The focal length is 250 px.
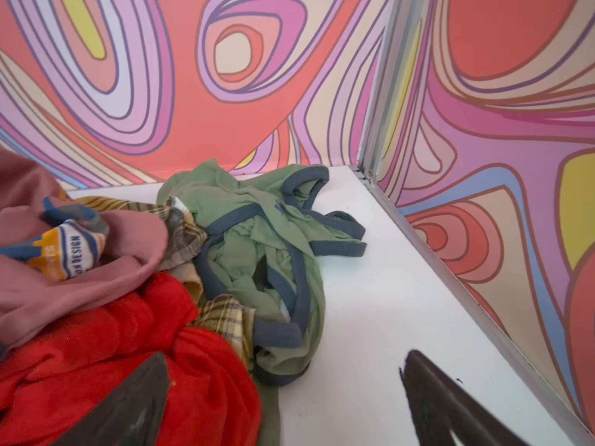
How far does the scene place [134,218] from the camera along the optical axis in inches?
8.47

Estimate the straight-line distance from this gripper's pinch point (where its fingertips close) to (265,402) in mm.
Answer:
132

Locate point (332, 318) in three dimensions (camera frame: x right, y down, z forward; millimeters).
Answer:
(34, 92, 260)

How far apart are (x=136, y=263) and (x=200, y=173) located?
19.9cm

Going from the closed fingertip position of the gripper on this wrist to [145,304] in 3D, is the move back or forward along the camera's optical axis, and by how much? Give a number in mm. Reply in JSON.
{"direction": "forward", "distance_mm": 52}

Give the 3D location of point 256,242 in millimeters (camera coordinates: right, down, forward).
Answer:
(-52, 23, 305)

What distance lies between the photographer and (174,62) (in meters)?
0.372

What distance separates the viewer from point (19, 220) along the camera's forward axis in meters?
0.156

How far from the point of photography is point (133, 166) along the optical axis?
1.434 feet

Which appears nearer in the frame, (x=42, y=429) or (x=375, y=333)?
(x=42, y=429)

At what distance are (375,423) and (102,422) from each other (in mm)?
201

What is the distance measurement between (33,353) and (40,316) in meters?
0.014

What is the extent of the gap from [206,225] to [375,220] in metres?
0.243

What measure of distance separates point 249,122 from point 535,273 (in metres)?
0.437

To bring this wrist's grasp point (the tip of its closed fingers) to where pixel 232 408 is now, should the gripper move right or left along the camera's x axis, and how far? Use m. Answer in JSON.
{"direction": "left", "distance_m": 0.033}

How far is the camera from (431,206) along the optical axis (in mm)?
407

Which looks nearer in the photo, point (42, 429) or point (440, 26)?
point (42, 429)

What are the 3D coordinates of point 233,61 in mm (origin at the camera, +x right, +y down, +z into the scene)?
(-104, -241, 390)

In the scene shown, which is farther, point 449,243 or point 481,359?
point 449,243

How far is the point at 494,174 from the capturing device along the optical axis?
0.305 meters

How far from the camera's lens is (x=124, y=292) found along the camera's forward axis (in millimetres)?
131

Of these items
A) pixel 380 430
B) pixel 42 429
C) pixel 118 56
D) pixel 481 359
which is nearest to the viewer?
pixel 42 429

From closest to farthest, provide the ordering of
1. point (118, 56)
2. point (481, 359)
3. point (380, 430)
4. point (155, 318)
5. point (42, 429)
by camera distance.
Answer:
point (42, 429) < point (155, 318) < point (380, 430) < point (481, 359) < point (118, 56)

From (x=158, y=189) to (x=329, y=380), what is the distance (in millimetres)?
375

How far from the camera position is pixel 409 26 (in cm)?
39.5

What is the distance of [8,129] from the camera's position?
360mm

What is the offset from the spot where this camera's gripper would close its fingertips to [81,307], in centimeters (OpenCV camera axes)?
(-9.9, -1.1, 2.2)
